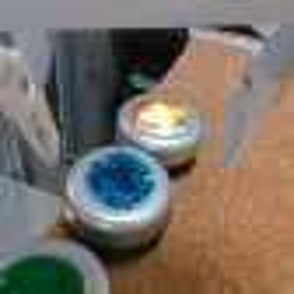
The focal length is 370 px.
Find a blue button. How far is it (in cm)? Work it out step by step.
Pixel: (117, 180)
Edge pixels: (98, 160), (140, 202)
Apparent span = sqrt((140 - 98)^2 + (202 - 160)^2) = 59 px
True span ≈ 3.9 cm
Depth = focal length * true span / apparent span = 370 * 3.9 / 59 = 24.5 cm
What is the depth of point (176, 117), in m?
0.28
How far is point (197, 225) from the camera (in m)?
0.26
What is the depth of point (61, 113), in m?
1.94
